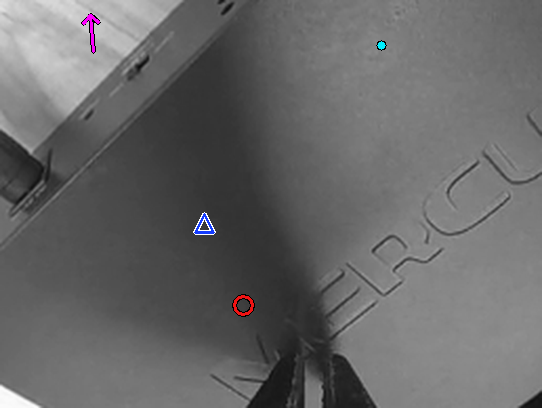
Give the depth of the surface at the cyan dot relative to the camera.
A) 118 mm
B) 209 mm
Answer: A) 118 mm
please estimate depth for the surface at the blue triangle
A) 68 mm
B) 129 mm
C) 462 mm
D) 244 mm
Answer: B) 129 mm
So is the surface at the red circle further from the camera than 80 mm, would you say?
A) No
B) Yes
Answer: B) Yes
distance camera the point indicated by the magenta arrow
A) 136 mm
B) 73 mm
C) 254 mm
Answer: A) 136 mm
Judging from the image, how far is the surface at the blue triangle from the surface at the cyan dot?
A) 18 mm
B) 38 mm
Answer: B) 38 mm
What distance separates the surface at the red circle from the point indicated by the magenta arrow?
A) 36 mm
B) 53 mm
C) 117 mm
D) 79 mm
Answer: B) 53 mm
